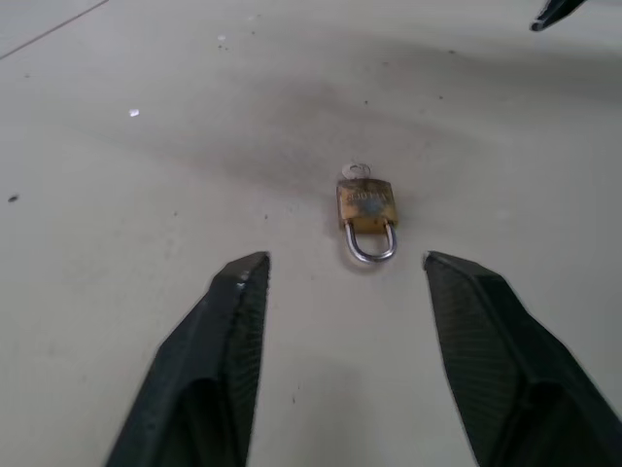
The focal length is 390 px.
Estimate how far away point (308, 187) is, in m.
0.173
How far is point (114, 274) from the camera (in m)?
0.139
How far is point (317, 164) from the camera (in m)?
0.183
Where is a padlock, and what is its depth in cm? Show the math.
Pixel: (365, 201)
Edge pixels: (340, 224), (397, 216)
Size in the image = √((397 − 340)² + (224 − 216)²) = 58 px
Actual size ≈ 2.4 cm
Depth = focal length × actual size / size in the image = 390 × 2.4 / 58 = 16.1 cm
